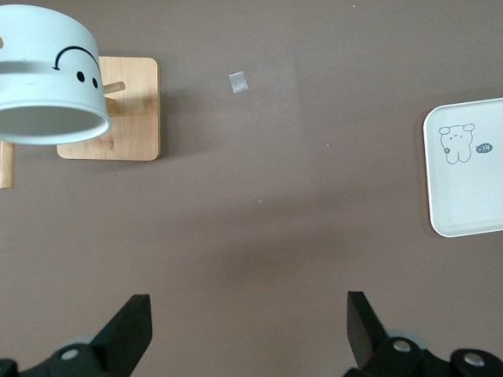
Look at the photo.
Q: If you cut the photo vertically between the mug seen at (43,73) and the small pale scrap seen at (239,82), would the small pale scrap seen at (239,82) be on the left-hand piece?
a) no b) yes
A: a
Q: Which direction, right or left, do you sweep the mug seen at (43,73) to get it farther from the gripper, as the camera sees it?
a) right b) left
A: b
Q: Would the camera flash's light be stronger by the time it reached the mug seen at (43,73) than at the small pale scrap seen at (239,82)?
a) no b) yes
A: b
